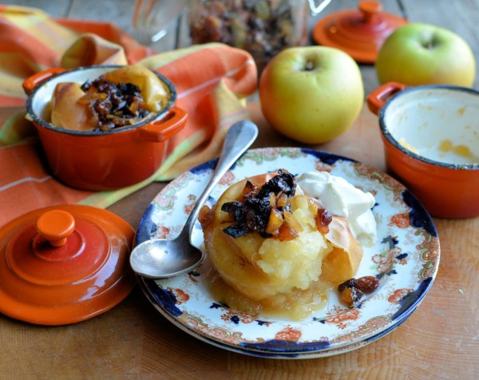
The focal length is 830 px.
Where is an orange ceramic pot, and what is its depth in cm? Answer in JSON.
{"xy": [100, 145], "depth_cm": 57.4}
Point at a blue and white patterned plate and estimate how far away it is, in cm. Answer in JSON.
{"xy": [326, 325], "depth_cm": 48.0}
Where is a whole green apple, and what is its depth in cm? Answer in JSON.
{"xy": [311, 93], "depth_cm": 62.7}
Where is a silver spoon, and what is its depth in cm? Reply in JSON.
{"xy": [181, 245], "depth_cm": 53.0}
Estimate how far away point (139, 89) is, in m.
0.600
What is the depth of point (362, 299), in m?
0.506
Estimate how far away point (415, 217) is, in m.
0.554
